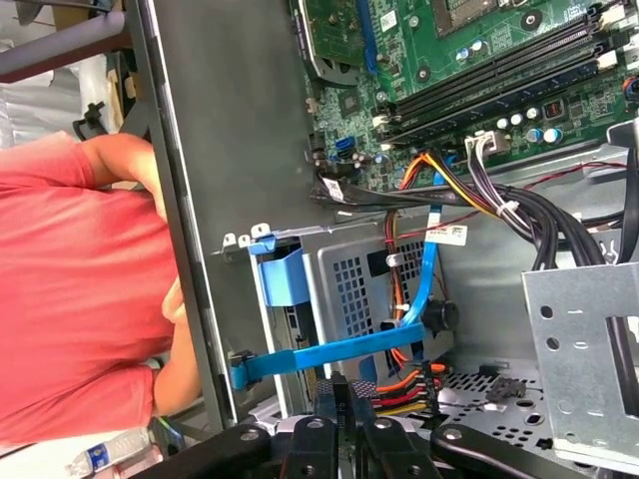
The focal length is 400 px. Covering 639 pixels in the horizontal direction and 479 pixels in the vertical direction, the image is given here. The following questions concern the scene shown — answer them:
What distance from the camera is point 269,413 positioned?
0.869 ft

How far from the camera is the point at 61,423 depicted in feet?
2.07

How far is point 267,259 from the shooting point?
0.764 feet

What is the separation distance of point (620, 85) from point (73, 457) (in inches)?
51.47

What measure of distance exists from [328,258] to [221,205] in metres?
0.10

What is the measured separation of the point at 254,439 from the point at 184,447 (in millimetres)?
1065

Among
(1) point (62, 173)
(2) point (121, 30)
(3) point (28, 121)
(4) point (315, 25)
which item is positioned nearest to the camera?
(4) point (315, 25)

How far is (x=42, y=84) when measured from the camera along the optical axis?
7.215ft

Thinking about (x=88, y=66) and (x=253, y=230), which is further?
(x=88, y=66)

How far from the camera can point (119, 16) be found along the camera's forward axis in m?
0.53

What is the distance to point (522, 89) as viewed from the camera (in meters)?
0.22

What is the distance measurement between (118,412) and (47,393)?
11.5 cm

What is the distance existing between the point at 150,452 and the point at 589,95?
4.330 ft

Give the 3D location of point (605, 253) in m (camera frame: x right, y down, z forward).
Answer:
(0.141, 0.005, 0.192)

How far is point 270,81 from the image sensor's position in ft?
1.15

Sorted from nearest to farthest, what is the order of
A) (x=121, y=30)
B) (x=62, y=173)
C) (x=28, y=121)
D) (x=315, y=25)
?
(x=315, y=25) < (x=121, y=30) < (x=62, y=173) < (x=28, y=121)

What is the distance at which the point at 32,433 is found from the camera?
614mm

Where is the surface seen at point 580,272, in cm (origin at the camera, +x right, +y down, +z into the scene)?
(7.7, 0.8, 11.4)

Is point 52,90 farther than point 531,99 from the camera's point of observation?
Yes

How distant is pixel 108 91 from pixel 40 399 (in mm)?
1924

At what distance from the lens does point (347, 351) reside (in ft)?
0.53

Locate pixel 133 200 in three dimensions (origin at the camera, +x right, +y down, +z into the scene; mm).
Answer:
(-345, -82, 740)
